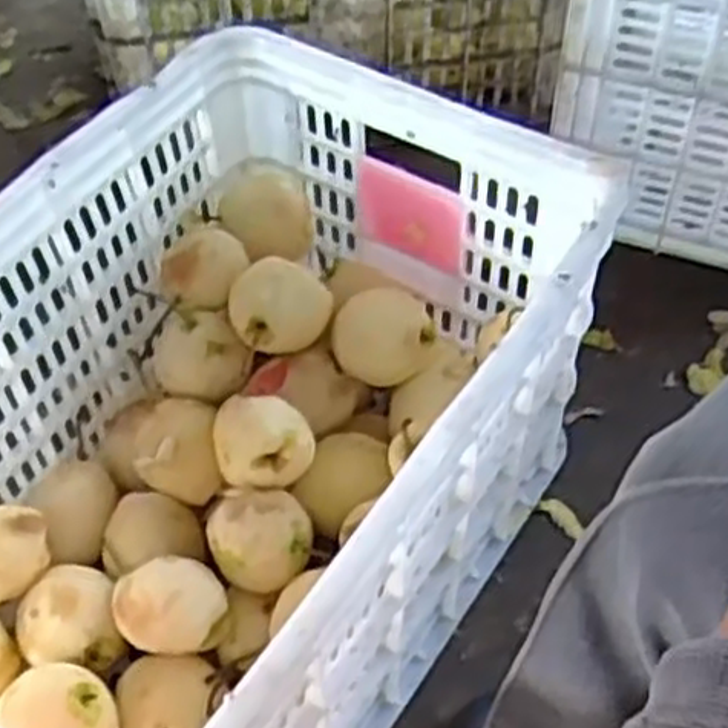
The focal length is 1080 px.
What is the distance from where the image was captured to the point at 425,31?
113.1 cm

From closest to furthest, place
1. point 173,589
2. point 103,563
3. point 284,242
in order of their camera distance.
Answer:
point 173,589
point 103,563
point 284,242

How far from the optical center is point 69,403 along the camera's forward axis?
2.824 ft

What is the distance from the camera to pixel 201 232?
0.88 metres

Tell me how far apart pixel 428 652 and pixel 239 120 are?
0.45m

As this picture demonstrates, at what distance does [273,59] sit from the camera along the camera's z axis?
0.84 m

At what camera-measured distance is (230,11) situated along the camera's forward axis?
1.10m

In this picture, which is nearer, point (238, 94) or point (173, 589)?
point (173, 589)

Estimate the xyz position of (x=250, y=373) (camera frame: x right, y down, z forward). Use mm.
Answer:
(-90, 7, 852)

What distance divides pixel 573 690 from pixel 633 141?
0.59 meters

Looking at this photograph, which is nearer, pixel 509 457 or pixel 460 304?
pixel 509 457

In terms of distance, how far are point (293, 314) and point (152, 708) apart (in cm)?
29.8

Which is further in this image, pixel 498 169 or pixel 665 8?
pixel 665 8

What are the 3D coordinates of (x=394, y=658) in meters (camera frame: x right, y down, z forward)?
(0.021, 0.199, 0.732)

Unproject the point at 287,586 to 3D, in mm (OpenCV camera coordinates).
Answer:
(-54, 158, 766)

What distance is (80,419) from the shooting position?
0.88 m

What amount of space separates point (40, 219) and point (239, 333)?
17.5 cm

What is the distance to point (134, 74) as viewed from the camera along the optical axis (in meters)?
1.10

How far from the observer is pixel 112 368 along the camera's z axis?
88.5 cm

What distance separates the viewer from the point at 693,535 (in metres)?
0.40

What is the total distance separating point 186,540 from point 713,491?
51.1 centimetres

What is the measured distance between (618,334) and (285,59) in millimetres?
405

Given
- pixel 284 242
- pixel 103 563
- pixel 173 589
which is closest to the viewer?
pixel 173 589
